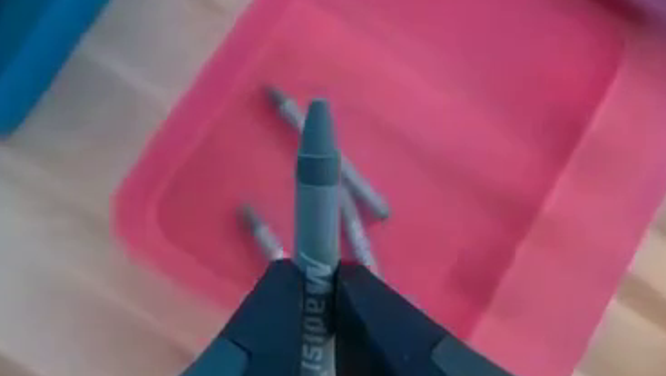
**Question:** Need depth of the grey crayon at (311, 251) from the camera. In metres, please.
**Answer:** 0.098 m

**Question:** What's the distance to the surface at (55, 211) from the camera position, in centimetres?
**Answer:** 26.2 cm

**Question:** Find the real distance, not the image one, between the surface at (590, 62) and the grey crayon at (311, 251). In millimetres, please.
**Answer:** 295 mm

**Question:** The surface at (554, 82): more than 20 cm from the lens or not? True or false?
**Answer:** true

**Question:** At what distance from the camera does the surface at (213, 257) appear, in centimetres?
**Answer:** 27.8 cm

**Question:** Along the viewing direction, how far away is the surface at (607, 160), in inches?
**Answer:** 13.2 in

